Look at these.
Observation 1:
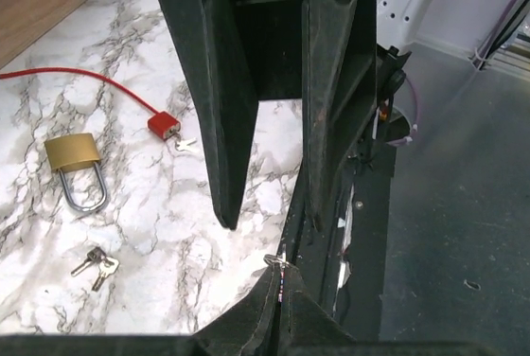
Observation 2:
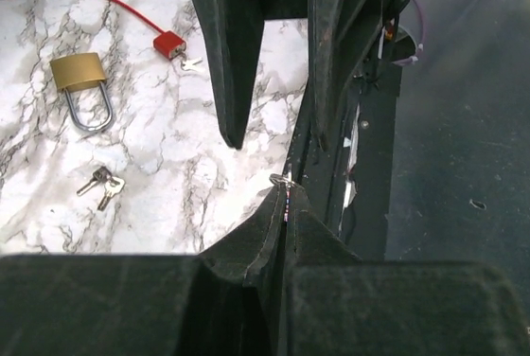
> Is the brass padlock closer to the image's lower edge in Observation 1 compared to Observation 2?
yes
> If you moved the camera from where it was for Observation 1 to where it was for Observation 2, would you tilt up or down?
down
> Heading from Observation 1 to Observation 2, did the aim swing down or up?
down
